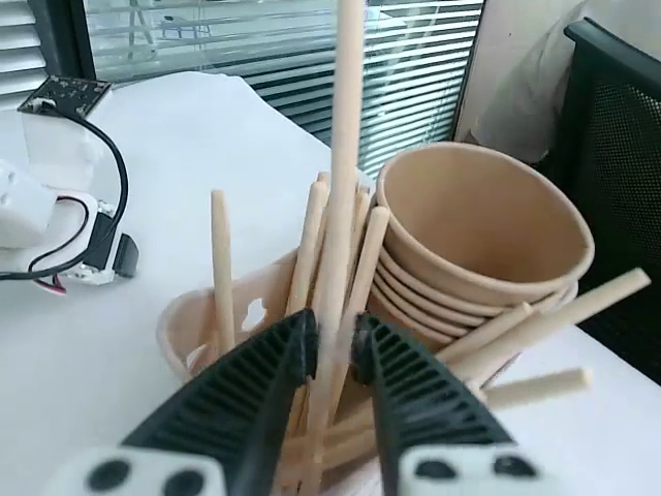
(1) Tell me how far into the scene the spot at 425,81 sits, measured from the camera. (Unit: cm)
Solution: 106.5 cm
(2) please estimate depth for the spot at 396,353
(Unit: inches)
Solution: 4.4 in
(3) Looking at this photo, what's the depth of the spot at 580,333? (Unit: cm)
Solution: 37.3 cm
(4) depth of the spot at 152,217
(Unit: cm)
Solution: 39.5 cm
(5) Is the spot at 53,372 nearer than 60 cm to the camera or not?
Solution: Yes
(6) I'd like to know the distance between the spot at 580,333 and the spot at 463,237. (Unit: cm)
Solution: 22.5 cm
